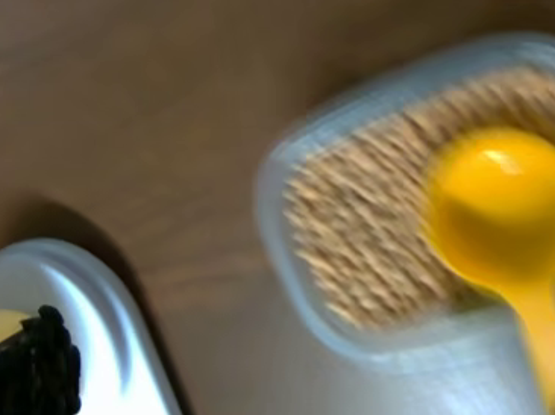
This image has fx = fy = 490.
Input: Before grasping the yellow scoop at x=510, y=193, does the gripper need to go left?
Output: no
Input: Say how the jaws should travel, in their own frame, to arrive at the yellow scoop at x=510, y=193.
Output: 8.9 centimetres right / 2.7 centimetres down / 11.6 centimetres forward
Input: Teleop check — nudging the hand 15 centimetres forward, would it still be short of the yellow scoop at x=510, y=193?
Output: no
